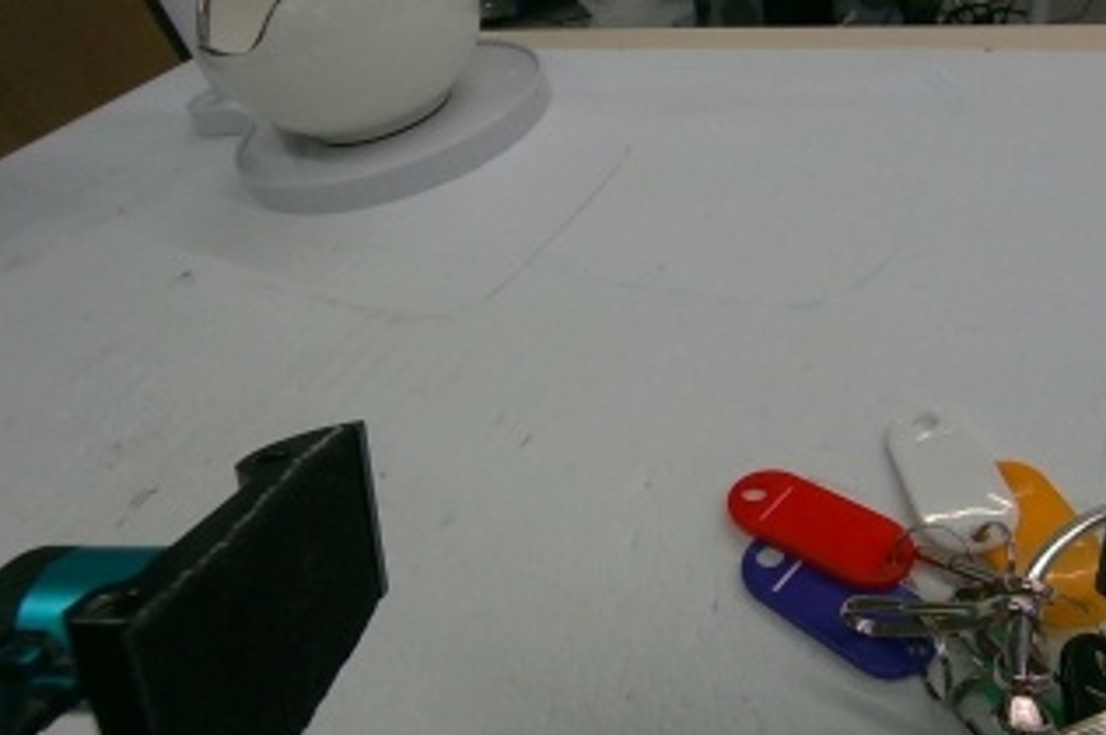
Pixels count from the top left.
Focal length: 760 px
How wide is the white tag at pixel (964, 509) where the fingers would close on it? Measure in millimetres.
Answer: 22
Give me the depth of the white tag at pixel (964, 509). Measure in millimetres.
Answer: 173
